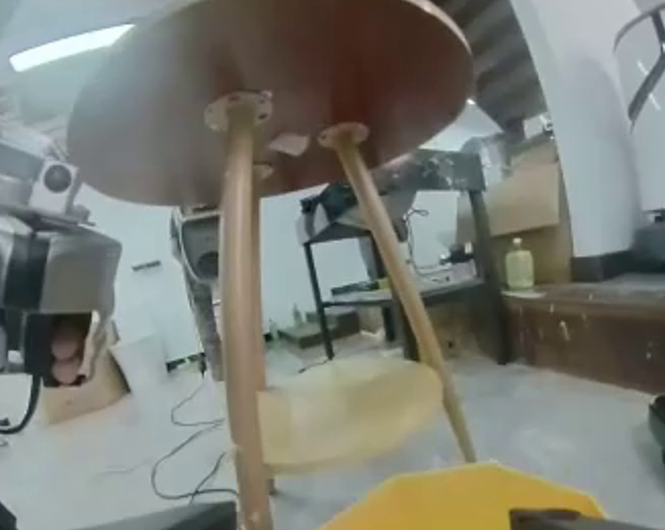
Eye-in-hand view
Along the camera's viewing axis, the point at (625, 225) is 1.03 meters out.
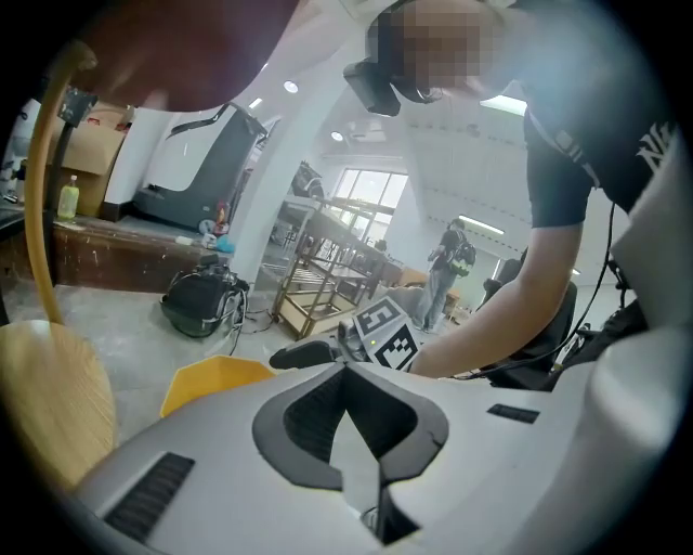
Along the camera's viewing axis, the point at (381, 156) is 5.27 meters out.
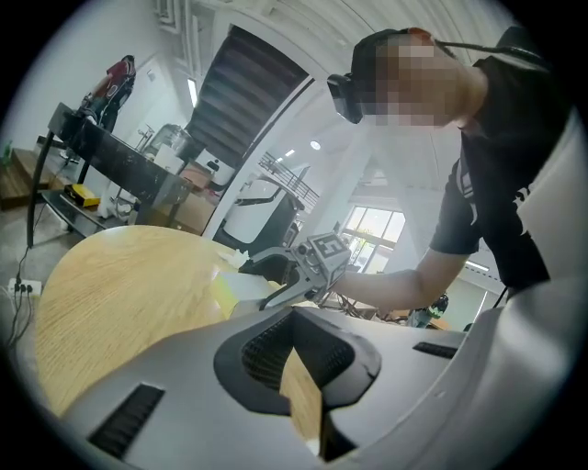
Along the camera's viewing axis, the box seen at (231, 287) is 0.17 meters out.
